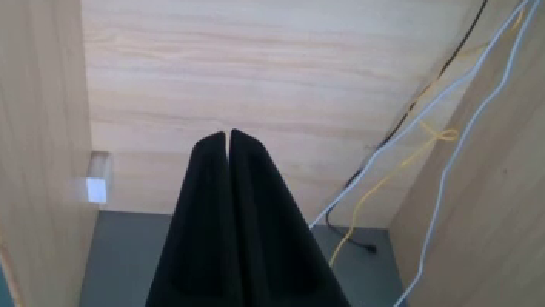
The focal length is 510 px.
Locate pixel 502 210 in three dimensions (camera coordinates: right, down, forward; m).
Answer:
(0.383, 0.098, 0.949)

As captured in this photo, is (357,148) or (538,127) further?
(357,148)

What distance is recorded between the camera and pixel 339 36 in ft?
3.17

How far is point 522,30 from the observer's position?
941 millimetres

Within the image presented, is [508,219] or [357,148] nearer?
[508,219]

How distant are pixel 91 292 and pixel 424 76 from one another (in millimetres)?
811

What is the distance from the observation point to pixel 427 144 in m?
1.16

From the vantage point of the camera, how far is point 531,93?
90.9 centimetres

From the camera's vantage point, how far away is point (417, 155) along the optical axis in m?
1.18

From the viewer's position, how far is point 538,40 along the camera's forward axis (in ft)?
2.97

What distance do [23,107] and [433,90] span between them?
2.510ft

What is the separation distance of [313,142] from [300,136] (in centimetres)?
3.3

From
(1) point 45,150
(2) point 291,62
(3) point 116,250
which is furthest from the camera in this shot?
(3) point 116,250

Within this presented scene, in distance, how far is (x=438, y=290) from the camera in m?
1.11

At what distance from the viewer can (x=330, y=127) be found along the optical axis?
1.12m

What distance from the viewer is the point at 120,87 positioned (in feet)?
3.24

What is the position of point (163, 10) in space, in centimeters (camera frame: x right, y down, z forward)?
(-18.6, -24.5, 88.6)

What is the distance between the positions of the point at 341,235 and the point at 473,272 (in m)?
0.36

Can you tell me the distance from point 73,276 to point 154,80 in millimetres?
417

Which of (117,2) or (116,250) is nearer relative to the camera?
(117,2)

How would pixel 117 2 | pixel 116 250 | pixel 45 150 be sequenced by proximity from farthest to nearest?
pixel 116 250
pixel 117 2
pixel 45 150

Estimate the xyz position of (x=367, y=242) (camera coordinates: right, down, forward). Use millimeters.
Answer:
(225, 219, 1306)

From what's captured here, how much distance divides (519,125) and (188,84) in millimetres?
571
